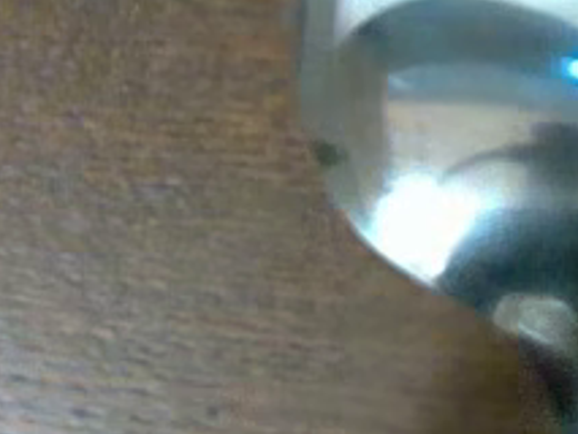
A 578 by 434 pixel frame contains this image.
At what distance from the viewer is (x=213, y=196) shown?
0.374 feet

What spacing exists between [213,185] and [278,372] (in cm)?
2.4

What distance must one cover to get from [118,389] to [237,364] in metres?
0.016

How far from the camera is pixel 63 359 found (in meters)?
0.123

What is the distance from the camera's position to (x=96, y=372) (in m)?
0.121

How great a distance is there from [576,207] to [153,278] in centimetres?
5.7

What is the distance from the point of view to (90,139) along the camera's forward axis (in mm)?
120

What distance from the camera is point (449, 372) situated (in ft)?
0.338

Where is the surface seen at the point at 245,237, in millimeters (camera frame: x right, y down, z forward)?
(-5, 2, 112)

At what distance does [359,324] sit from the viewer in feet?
0.351

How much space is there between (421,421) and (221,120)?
0.044m

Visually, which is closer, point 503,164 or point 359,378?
point 503,164

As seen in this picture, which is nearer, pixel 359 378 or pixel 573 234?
pixel 573 234

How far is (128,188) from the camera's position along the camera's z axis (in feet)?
0.388

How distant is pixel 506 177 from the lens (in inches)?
3.23

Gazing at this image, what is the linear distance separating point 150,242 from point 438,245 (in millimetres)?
44

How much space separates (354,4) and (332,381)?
46 mm

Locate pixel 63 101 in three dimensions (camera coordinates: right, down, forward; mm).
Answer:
(-27, -15, 122)

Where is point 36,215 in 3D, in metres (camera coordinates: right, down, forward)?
(-0.031, 0.000, 0.124)

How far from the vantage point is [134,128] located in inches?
4.64
